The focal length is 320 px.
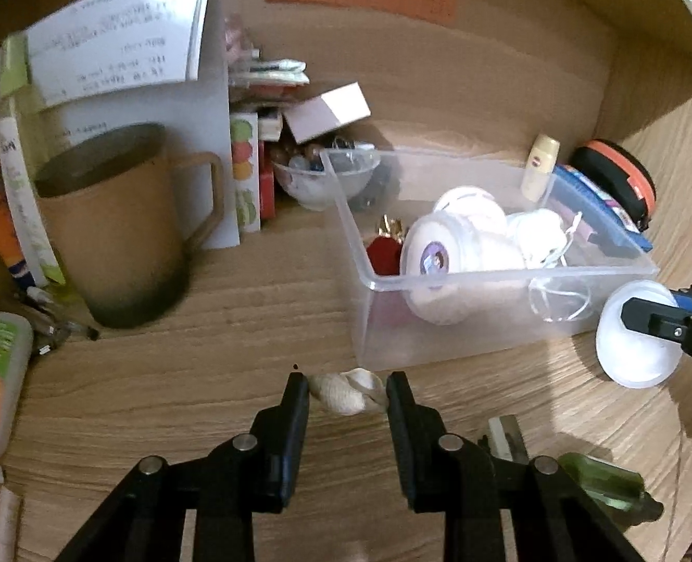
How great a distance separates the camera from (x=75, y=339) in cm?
16.3

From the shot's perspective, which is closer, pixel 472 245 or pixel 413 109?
pixel 472 245

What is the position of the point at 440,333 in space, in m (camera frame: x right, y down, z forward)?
(0.049, 0.027, 0.160)

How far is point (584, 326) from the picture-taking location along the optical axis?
204 millimetres

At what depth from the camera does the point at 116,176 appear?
0.120 meters

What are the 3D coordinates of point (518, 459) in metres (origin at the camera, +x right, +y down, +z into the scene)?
(0.080, 0.081, 0.114)

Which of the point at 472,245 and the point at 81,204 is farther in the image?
the point at 472,245

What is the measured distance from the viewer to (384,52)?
0.280m

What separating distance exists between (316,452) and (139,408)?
10.1 centimetres

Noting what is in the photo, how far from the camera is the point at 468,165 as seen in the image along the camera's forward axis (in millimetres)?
261

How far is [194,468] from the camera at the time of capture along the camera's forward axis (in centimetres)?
6.8

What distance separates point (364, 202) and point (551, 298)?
0.593 feet

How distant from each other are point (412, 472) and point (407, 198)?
0.823 feet

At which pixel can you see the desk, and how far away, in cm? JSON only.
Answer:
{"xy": [193, 382], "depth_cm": 15.9}

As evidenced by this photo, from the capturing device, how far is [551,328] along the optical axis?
7.46 inches

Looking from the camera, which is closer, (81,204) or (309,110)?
(81,204)

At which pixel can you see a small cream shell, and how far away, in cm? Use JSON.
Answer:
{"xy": [347, 392], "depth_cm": 11.9}

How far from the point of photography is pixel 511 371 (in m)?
0.182

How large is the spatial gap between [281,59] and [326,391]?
1.014 ft
